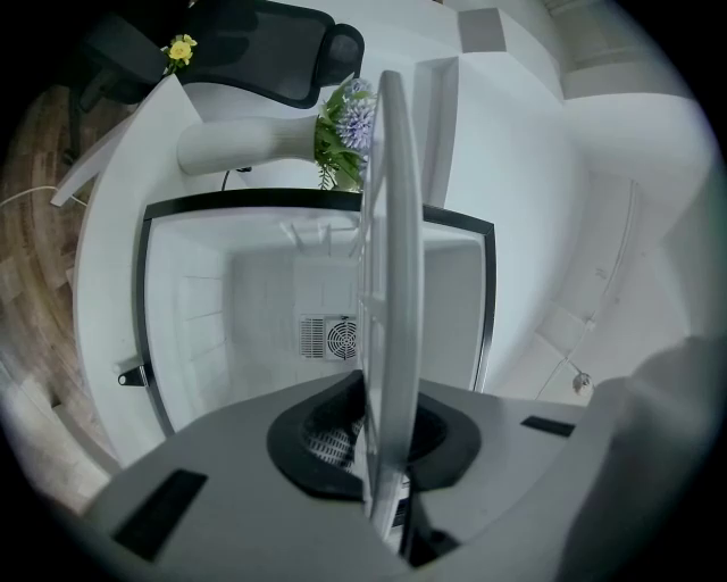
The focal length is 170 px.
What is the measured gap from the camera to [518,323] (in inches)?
41.56

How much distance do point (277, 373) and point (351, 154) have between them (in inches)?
16.32

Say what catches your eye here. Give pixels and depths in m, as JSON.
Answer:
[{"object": "small fan grille", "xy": [333, 338], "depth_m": 0.350}]

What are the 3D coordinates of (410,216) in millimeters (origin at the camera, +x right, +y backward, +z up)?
(15, -50, 22)

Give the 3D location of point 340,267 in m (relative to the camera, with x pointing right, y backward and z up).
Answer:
(-0.048, -0.352, 0.041)

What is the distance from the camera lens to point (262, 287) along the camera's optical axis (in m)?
0.321

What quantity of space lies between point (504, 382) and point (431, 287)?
79.00 inches

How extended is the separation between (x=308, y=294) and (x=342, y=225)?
0.683 ft

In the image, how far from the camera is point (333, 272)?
350 millimetres

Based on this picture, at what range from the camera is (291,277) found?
1.092 feet

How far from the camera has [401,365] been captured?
0.163 feet

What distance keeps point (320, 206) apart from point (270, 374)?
1.176ft

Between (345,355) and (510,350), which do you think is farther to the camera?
(510,350)

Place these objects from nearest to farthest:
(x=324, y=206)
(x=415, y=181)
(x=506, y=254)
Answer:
(x=415, y=181) → (x=324, y=206) → (x=506, y=254)

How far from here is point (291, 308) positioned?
33.6cm

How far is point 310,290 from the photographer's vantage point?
1.123ft

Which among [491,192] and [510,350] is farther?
[510,350]

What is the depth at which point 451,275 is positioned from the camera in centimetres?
22.6
